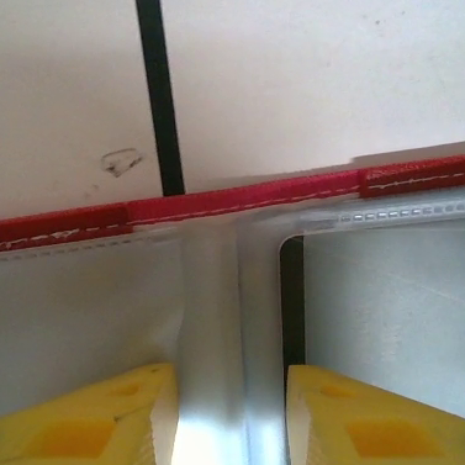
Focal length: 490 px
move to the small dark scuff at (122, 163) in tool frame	0.018 meters to the left, 0.043 meters up, 0.008 meters forward
